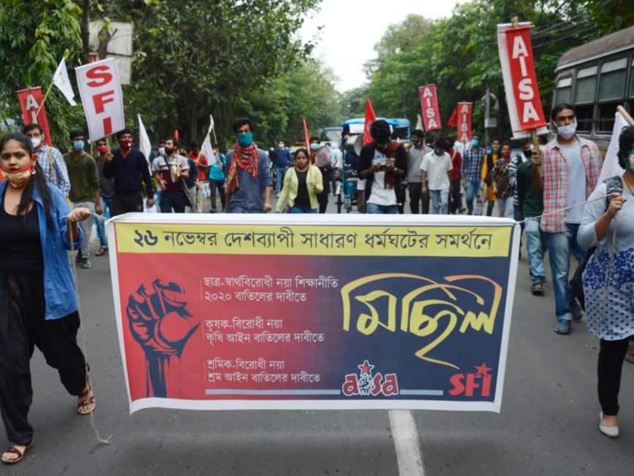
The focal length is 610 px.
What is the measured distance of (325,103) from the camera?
6812cm

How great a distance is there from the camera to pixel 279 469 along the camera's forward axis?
317 centimetres

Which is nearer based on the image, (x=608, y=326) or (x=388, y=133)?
(x=608, y=326)

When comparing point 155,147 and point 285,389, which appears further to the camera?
point 155,147

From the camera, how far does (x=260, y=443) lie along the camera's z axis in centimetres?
346

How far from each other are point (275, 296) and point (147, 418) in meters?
1.29

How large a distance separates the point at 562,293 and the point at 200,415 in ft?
11.5

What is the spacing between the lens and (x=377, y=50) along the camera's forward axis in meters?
70.9

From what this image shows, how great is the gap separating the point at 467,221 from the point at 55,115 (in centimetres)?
1173

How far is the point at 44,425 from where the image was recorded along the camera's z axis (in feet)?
12.3

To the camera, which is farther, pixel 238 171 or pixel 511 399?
pixel 238 171

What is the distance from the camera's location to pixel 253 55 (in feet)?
68.5

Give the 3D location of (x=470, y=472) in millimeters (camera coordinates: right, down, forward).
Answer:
(792, 1207, 3125)

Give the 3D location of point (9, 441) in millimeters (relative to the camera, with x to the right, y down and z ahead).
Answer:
(-1706, 1129, 3392)

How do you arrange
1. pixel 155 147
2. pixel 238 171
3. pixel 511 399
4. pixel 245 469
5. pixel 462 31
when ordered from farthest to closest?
pixel 462 31
pixel 155 147
pixel 238 171
pixel 511 399
pixel 245 469

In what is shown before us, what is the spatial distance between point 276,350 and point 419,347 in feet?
2.55

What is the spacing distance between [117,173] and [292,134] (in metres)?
35.2

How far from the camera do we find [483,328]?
3282mm

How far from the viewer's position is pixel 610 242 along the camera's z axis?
340cm

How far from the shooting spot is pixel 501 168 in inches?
395

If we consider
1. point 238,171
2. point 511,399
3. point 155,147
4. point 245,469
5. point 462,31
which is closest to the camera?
point 245,469

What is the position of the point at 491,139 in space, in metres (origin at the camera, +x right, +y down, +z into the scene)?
(9.46, -5.36, 32.93)

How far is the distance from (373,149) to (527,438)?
4426 millimetres
